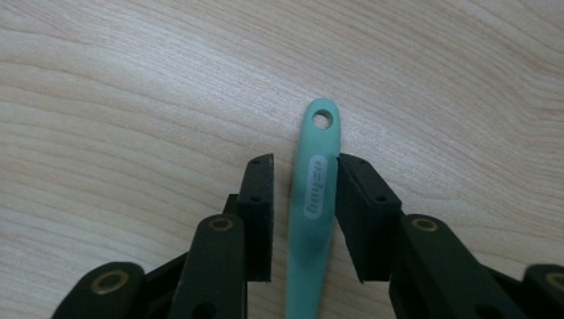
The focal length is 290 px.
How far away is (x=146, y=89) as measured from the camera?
12.0cm

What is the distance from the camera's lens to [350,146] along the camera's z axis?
0.120 metres

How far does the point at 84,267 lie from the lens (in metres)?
0.121

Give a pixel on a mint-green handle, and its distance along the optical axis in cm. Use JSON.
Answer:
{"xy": [313, 200], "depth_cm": 9.5}

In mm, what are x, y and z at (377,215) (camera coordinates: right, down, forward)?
(24, 14, 71)

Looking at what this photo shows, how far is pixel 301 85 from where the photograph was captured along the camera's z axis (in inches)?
4.71

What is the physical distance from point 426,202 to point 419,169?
0.014m

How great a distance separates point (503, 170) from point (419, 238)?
84 millimetres

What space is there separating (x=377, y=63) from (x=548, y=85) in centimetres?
7.2

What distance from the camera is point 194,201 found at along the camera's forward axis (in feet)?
0.394

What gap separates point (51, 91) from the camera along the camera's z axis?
120 millimetres

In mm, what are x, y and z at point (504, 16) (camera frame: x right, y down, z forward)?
(92, -59, 118)

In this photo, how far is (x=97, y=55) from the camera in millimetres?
120

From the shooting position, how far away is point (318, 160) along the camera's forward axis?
9.5cm
